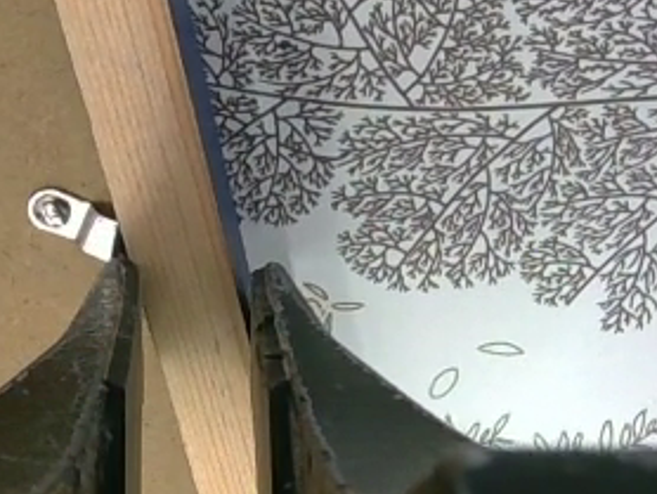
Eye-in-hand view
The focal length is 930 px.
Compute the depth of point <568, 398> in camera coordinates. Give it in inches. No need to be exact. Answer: 7 inches
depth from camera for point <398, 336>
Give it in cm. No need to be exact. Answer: 17 centimeters
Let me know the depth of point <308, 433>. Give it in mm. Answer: 90 millimeters
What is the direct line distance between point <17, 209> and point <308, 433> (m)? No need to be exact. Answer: 0.08 meters
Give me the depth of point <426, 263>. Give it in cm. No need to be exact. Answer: 16 centimeters
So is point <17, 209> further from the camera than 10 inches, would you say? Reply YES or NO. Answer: NO
